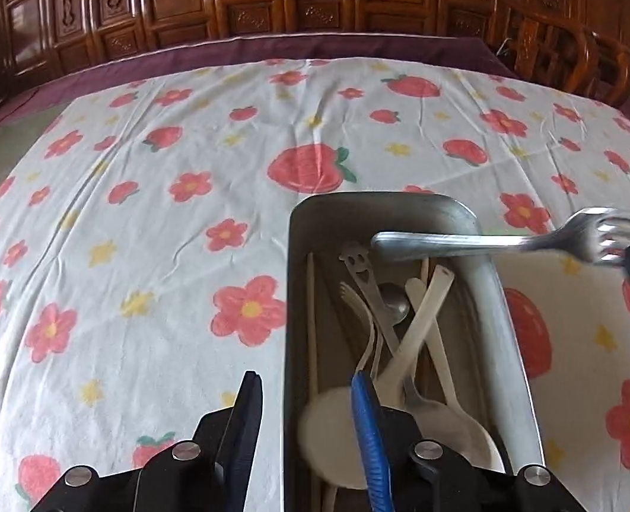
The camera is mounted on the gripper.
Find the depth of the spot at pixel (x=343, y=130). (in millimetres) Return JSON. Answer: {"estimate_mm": 386}
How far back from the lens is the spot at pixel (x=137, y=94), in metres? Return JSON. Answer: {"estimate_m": 0.506}
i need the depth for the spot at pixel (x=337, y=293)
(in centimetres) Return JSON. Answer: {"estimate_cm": 24.9}
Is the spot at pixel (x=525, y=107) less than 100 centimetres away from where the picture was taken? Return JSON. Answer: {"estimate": true}
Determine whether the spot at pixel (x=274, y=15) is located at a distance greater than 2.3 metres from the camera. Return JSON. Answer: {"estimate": false}
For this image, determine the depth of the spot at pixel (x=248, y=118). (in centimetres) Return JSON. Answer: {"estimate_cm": 41.3}
